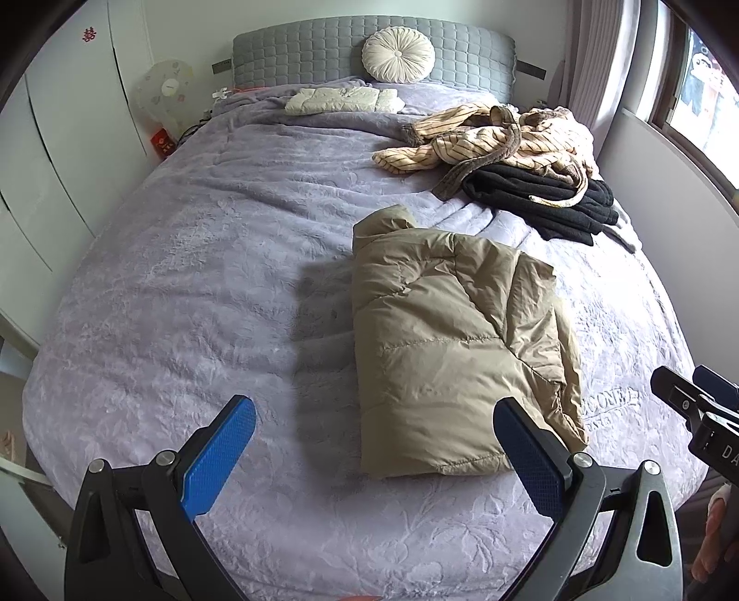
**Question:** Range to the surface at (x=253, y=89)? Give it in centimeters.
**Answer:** 118.6

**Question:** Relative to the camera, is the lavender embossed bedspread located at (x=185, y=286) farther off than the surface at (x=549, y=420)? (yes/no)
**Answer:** Yes

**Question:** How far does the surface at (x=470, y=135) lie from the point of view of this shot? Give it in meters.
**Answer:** 0.573

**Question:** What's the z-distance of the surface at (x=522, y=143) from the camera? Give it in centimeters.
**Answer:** 55.1

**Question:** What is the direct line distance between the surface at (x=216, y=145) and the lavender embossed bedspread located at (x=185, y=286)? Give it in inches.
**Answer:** 34.0

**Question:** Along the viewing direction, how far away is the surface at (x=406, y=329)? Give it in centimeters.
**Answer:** 31.5

